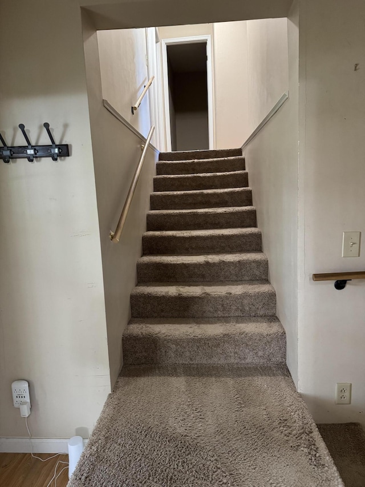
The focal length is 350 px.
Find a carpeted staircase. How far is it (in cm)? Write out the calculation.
Position in the image: (203, 270)
Edge pixels: (200, 152), (205, 363)
Apparent size = sqrt((205 - 200)^2 + (363 - 152)^2) = 211 px
True size ≈ 149.2 cm
Depth = focal length * true size / apparent size = 350 * 149.2 / 211 = 247.5 cm
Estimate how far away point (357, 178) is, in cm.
165.7
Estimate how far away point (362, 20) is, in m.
1.58
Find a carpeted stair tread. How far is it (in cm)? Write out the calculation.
Position in the image: (205, 341)
Edge pixels: (124, 342), (284, 341)
Apparent size = sqrt((284 - 124)^2 + (342 - 341)^2) = 160 px
True size ≈ 93.0 cm
Depth = focal length * true size / apparent size = 350 * 93.0 / 160 = 203.4 cm
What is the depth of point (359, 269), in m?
1.71
